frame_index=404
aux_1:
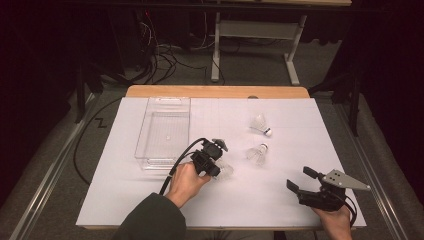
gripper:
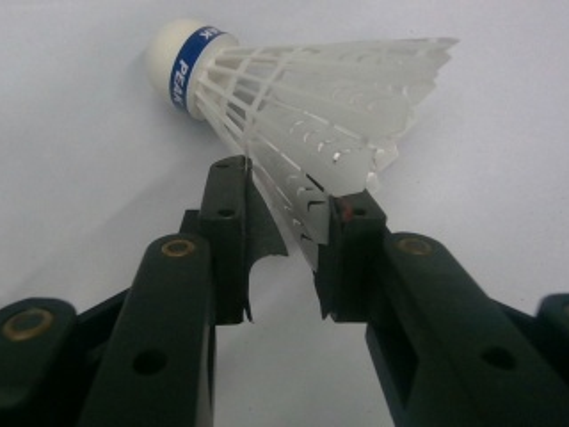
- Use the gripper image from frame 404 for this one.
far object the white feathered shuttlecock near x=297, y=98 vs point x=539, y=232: Point x=539, y=232
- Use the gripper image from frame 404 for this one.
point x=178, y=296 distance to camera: 2.5in
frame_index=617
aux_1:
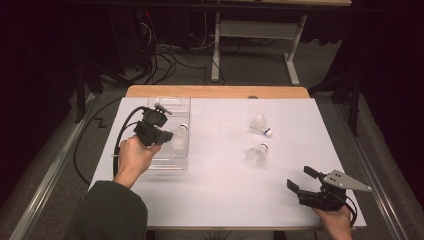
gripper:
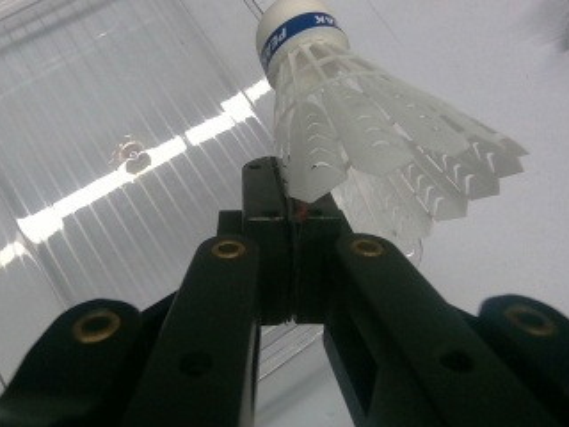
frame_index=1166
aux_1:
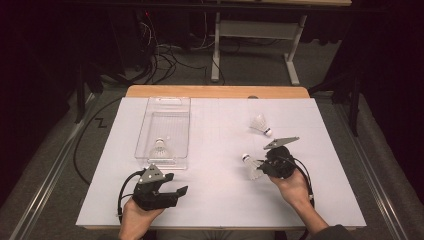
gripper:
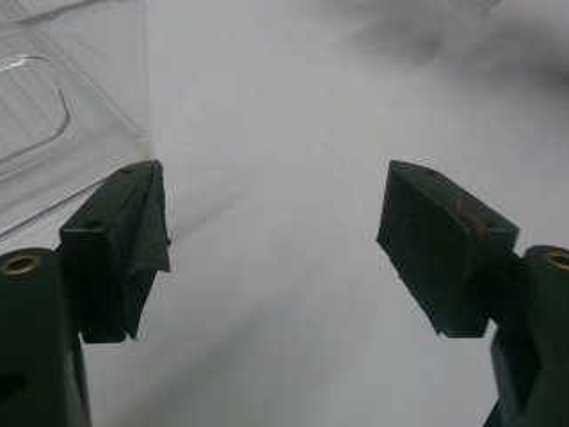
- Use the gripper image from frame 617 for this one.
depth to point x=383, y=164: 3.5in
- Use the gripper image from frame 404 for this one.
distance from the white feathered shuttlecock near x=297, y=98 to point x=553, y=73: 4.2in
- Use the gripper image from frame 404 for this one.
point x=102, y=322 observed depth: 2.6in
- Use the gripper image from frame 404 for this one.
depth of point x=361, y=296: 3.5in
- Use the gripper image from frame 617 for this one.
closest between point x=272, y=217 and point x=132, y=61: Point x=272, y=217
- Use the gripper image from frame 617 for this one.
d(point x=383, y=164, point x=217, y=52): 7.4in
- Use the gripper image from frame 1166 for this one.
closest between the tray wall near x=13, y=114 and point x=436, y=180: Point x=436, y=180
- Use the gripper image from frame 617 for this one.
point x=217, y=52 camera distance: 9.5in
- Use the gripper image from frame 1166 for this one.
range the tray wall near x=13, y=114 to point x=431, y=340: 8.1in
